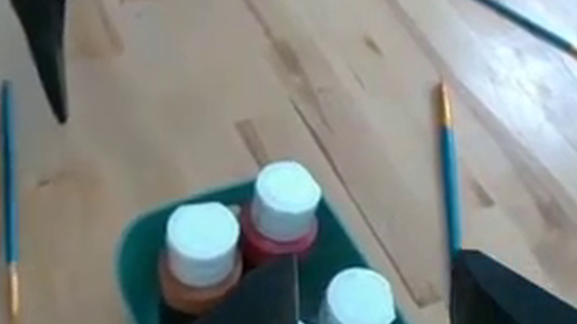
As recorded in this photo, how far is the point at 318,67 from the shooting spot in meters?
0.486

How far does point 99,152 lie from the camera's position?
40.6 centimetres

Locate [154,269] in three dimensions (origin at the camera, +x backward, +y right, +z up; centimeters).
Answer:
(-31.8, -6.0, -4.9)

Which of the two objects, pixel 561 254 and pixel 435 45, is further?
pixel 435 45

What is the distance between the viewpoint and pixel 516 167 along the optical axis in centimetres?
45.5

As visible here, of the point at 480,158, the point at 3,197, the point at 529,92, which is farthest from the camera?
the point at 529,92

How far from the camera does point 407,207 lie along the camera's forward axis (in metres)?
0.418

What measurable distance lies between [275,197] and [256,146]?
155 mm

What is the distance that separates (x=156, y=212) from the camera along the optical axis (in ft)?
1.028

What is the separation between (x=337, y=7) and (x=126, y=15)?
15.7 centimetres

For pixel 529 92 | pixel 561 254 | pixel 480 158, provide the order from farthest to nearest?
pixel 529 92, pixel 480 158, pixel 561 254

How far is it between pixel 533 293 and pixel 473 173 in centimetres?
37.0

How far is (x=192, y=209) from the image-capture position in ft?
0.877

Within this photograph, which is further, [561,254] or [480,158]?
[480,158]

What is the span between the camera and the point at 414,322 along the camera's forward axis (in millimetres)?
367

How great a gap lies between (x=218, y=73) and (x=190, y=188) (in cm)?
9.8

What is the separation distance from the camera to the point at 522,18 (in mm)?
565

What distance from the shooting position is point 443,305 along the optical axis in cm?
37.7

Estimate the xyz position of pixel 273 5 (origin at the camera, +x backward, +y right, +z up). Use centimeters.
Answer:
(-52.2, -1.0, 11.7)

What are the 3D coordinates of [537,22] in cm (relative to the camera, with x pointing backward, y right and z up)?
(-56.6, 20.7, 11.5)

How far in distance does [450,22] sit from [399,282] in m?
0.250

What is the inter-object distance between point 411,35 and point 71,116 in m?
0.257
